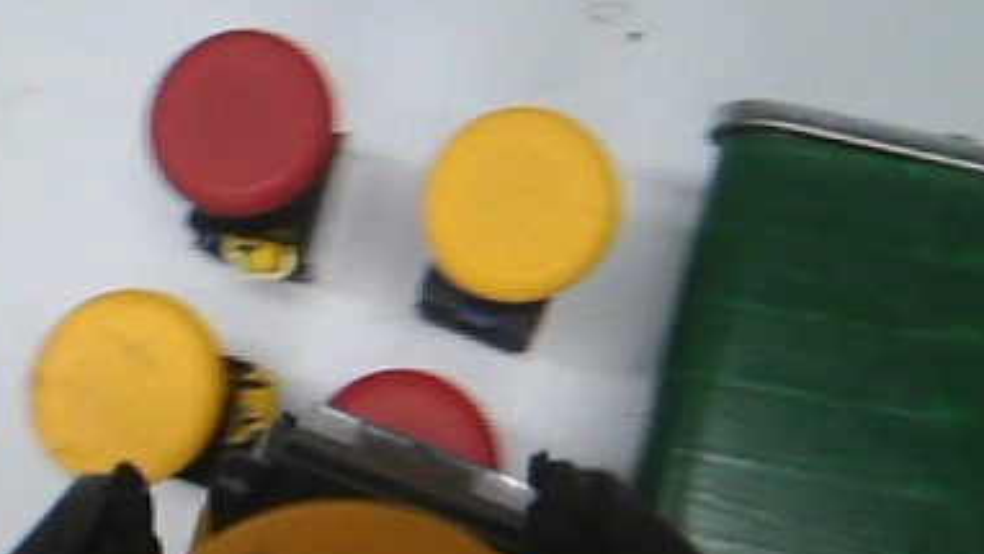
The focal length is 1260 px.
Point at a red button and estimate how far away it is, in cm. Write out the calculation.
Position in the image: (243, 106)
Edges: (150, 123), (333, 123)
Span in the image = 333 - 150 = 183 px
Actual span: about 3.6 cm
Depth = focal length * actual span / span in the image = 1260 * 3.6 / 183 = 24.8 cm
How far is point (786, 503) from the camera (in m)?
0.233
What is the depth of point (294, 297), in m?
0.319
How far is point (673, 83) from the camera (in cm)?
32.2
